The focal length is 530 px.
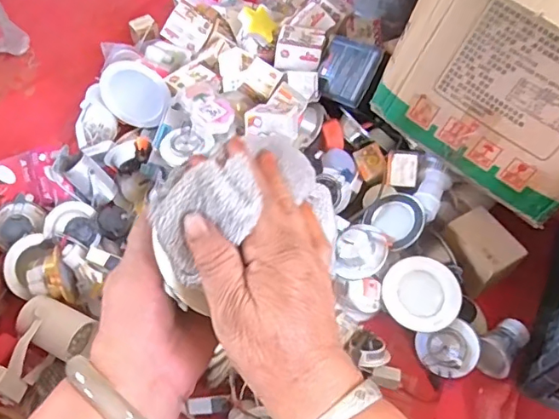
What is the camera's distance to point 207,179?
0.26 metres

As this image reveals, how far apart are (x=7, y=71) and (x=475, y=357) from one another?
109.8 centimetres

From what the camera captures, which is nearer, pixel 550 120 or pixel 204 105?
pixel 550 120

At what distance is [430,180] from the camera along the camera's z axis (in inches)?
35.13

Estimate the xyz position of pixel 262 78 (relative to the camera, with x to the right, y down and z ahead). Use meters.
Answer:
(-0.029, -0.226, 0.915)

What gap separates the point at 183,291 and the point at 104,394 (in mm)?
71

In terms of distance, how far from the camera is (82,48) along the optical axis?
1.24 meters

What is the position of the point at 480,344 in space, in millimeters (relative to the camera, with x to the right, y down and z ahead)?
(291, 197, 795)

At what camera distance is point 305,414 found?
24.9cm

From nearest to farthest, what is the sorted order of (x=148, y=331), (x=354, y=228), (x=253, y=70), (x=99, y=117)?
(x=148, y=331), (x=354, y=228), (x=253, y=70), (x=99, y=117)

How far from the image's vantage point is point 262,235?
10.46 inches

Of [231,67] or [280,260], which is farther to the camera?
[231,67]

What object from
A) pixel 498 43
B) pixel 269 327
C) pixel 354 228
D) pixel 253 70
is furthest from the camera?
pixel 253 70

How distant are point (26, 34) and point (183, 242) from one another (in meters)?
1.14

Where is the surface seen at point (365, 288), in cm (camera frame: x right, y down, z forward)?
(13.0, 12.0, 81.9)

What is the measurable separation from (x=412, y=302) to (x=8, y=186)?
0.71m

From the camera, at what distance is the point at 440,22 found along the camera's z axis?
74.9 cm

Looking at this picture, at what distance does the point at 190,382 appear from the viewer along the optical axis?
1.017 ft

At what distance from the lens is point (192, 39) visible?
1.04 m

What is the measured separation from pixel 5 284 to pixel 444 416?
70.1 centimetres

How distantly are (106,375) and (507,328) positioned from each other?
0.70 meters

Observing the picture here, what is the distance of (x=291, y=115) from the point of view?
0.84 m
